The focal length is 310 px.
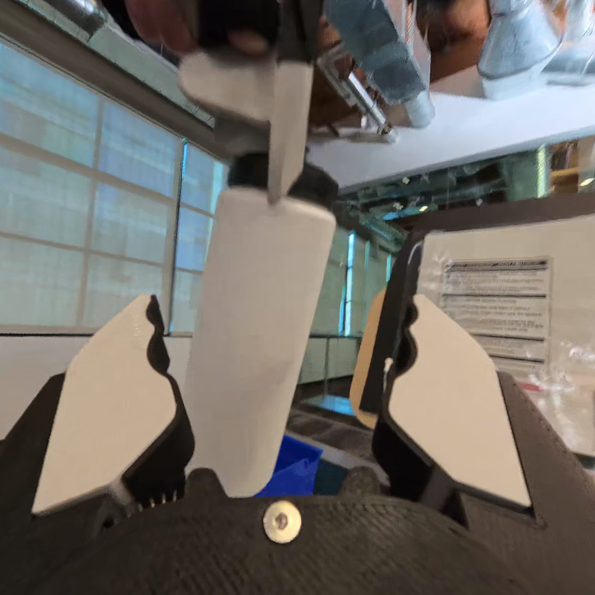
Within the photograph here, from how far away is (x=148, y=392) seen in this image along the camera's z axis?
7.6 centimetres

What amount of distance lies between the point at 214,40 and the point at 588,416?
45.4 centimetres

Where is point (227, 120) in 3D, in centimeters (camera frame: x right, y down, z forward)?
(-4.3, -10.8, 19.2)

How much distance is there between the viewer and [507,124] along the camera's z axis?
2.476 m

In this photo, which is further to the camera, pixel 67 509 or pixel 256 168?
pixel 256 168

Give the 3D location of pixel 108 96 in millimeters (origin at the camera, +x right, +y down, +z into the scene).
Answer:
(-1597, -1691, 2607)

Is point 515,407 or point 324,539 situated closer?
point 324,539

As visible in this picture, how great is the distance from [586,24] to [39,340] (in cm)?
396.3

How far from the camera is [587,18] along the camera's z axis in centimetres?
183.0

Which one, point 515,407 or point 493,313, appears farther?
point 493,313

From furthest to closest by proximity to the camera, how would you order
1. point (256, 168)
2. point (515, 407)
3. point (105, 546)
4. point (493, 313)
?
point (493, 313)
point (256, 168)
point (515, 407)
point (105, 546)

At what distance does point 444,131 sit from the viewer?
276.1cm

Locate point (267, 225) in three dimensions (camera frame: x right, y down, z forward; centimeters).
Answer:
(-1.6, -3.6, 15.9)

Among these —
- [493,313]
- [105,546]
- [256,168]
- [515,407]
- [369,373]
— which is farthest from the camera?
[369,373]

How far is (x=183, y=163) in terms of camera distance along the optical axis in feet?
10.542

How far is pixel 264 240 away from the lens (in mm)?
160

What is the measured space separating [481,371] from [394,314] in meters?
0.438

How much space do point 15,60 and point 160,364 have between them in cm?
329.6

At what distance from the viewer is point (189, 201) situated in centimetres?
326.4

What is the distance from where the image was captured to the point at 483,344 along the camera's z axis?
418 millimetres

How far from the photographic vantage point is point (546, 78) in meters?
2.208

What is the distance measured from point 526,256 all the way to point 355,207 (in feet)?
13.932

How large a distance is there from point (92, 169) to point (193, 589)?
3.212 meters
